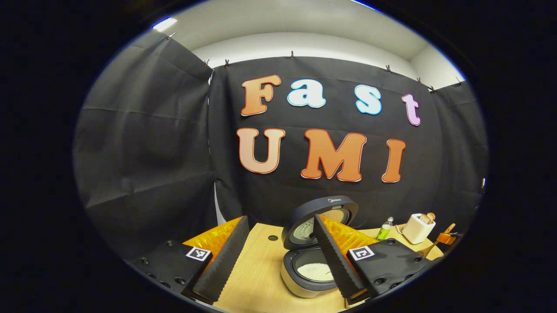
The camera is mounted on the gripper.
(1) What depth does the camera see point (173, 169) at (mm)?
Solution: 595
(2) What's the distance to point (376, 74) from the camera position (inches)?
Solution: 24.7
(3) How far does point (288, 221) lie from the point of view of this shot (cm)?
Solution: 32.3
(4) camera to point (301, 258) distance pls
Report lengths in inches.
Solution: 13.2
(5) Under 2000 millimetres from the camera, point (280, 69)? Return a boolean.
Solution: True
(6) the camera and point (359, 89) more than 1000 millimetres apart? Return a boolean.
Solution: False
